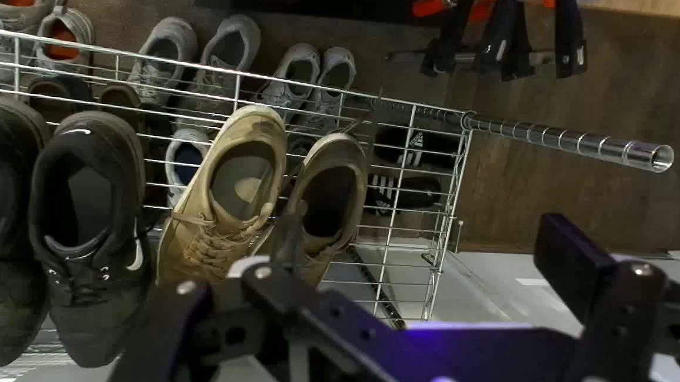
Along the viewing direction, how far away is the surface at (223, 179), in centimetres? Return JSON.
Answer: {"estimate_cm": 52.5}
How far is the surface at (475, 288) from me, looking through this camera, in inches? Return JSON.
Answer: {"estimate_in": 42.3}
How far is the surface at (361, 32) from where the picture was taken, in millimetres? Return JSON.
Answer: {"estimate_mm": 1074}
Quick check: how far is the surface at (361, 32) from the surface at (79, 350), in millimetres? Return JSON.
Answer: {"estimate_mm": 883}
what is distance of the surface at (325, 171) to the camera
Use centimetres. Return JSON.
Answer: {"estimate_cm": 52.2}
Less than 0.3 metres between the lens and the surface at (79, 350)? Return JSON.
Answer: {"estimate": false}
